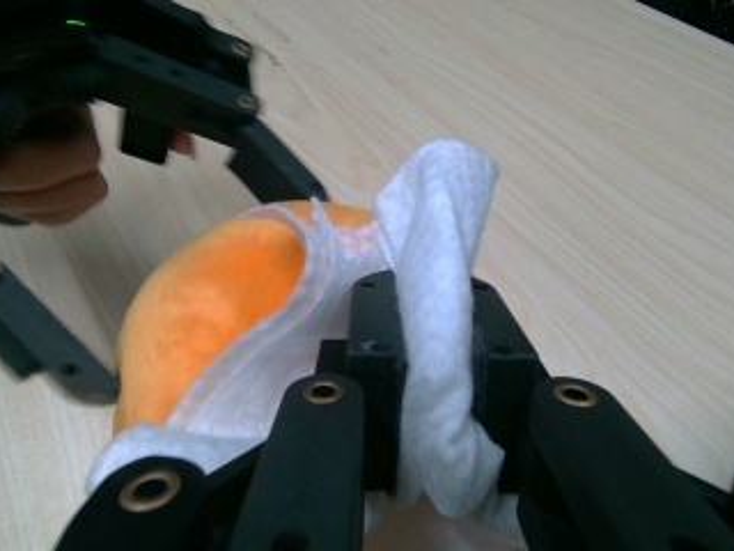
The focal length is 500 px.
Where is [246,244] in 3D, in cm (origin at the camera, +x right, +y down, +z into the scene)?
(-2.9, -0.7, 12.0)

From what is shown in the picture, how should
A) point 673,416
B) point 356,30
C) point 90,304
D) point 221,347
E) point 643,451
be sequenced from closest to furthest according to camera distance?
point 643,451 < point 221,347 < point 673,416 < point 90,304 < point 356,30

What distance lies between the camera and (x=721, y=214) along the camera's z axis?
0.289 m

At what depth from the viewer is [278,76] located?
367mm

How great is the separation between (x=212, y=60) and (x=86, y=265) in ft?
0.453

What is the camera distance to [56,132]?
17.2 centimetres

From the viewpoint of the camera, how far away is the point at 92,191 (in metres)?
0.194

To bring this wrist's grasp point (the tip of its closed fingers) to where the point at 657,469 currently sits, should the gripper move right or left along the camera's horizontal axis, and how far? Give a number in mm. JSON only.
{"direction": "right", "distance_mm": 23}

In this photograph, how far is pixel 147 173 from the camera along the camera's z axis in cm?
30.1

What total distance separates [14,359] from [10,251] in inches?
7.06

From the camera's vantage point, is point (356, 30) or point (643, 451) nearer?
point (643, 451)

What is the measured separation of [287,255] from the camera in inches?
4.58

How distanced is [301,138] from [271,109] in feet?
0.131

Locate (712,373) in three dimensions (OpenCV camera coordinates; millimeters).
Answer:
(157, 44, 225)

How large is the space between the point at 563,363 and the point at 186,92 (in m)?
0.190

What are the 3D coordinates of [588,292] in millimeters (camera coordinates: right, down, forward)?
(112, 9, 252)

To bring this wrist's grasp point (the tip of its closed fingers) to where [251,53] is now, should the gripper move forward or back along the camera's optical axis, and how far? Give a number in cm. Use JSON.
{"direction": "forward", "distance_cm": 7.1}

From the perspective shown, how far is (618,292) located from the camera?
0.252 meters

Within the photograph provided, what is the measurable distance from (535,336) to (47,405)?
218mm

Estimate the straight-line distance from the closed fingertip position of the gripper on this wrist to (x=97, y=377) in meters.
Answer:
0.078

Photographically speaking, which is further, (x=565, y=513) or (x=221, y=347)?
(x=221, y=347)

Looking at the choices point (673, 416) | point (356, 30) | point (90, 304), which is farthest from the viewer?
point (356, 30)

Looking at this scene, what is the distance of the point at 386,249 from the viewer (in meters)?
0.113

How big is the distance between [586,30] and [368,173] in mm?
266

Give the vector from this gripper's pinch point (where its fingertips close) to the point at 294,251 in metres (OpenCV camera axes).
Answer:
(-0.026, -0.012, 0.004)

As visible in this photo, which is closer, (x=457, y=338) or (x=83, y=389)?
(x=457, y=338)

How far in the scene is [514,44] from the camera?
40.6cm
